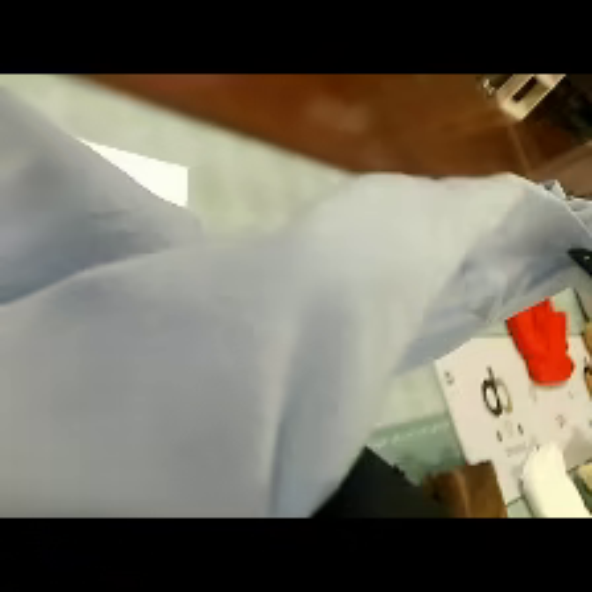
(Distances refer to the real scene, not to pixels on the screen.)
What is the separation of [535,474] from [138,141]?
2.627 ft

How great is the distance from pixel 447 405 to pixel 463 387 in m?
0.08

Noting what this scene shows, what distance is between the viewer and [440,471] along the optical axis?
0.89m

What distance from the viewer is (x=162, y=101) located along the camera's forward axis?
0.78m

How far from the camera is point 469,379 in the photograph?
1059 mm

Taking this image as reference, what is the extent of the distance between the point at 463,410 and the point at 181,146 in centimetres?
59.6

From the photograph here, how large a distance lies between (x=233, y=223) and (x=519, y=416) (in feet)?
2.19

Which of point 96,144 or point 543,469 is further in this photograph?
point 543,469

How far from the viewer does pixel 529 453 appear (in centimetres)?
110.0

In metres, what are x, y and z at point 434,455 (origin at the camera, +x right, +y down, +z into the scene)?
(0.224, 0.211, 0.897)

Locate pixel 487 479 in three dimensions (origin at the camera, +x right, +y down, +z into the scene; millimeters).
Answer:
(294, 241, 882)

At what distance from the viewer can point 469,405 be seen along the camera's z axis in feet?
3.36

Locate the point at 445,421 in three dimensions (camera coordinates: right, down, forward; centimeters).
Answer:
(25.4, 17.3, 95.4)

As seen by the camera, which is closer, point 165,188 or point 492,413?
point 165,188

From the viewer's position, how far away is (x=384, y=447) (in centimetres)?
82.2

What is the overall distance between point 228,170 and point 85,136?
208 mm

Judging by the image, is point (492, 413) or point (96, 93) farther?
point (492, 413)

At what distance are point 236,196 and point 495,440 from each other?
589 millimetres

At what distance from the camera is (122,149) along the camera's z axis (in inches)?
27.40

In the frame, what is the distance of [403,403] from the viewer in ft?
2.94

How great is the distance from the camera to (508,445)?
1063mm
